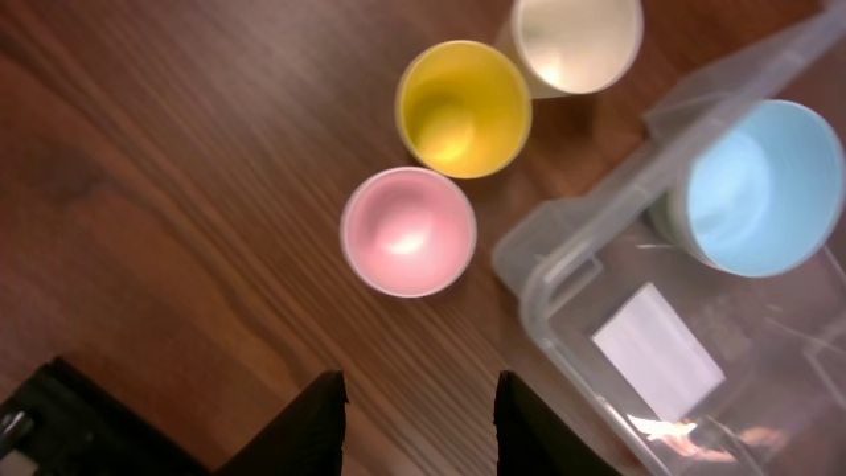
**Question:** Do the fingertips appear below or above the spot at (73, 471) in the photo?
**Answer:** Above.

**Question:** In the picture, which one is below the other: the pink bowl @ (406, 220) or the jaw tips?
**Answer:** The jaw tips.

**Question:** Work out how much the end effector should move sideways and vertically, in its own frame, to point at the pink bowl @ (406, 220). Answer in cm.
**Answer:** Left 1.3 centimetres and down 5.9 centimetres.

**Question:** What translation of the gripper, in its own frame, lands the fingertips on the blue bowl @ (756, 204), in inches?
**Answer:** Right 10.4 inches, down 2.0 inches and forward 9.6 inches.

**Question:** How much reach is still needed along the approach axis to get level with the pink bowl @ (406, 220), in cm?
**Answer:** 23.1 centimetres.

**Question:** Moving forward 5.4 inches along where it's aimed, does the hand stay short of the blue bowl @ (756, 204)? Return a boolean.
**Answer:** True

